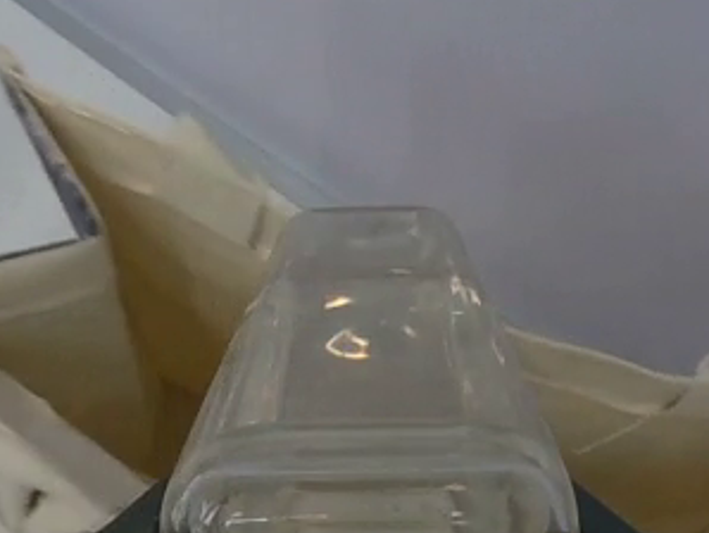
**Question:** I want to know how far pixel [20, 151] is from the camera. I need it in cm. Return JSON.
**Answer:** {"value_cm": 68.0}

**Question:** For pixel [600, 44] and pixel [60, 334], whose distance to the camera is larger? Return JSON.
**Answer:** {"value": "pixel [600, 44]"}

**Question:** Determine whether pixel [158, 5] is positioned at a distance of less than 100 centimeters from the camera. Return JSON.
**Answer:** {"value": true}

**Question:** Compare pixel [531, 24] with pixel [343, 8]: which one is closer to the camera? Return JSON.
**Answer:** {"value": "pixel [531, 24]"}

**Question:** Along the viewing direction, how far away is pixel [29, 113]? I need it in cm. Return JSON.
**Answer:** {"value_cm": 31.2}

